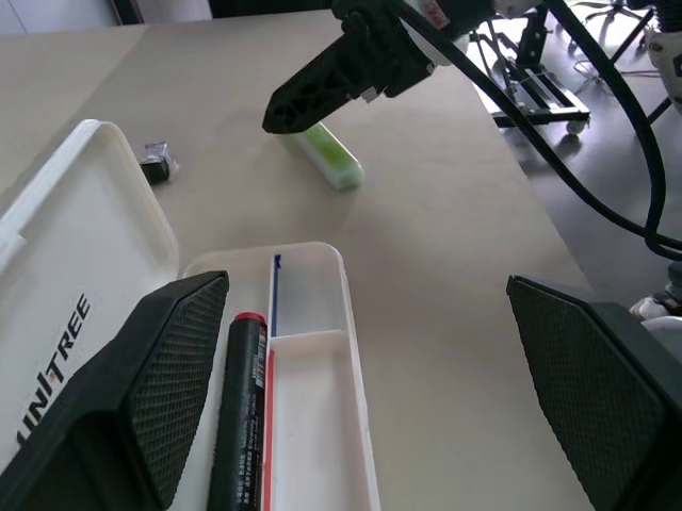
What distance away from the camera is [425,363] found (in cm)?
17.5

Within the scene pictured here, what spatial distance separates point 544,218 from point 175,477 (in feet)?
0.749

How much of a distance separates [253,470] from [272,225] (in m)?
0.141

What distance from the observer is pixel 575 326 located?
0.239 feet

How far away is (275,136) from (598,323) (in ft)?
0.939

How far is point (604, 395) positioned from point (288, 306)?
0.490 feet

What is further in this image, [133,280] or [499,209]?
[499,209]

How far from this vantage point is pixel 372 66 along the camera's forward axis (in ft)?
0.730

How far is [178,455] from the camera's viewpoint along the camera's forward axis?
0.236ft

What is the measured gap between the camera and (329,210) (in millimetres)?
254

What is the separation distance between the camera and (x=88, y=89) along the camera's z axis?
1.342 ft

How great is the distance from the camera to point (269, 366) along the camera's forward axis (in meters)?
0.167

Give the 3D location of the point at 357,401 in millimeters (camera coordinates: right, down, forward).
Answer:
(8, 53, 156)

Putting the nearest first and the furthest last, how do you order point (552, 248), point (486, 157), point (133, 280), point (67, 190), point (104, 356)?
point (104, 356), point (67, 190), point (133, 280), point (552, 248), point (486, 157)

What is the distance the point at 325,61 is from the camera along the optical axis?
0.225 meters

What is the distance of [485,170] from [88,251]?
0.755ft

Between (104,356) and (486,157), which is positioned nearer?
(104,356)

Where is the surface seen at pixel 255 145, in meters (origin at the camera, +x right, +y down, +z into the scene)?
(-0.061, -0.086, 0.314)

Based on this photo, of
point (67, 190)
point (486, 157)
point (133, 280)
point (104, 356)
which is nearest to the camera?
point (104, 356)

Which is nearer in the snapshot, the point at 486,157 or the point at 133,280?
the point at 133,280

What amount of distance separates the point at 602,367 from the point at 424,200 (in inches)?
7.80

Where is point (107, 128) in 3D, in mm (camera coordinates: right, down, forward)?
(-86, -50, 157)

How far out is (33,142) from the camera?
33.7 centimetres
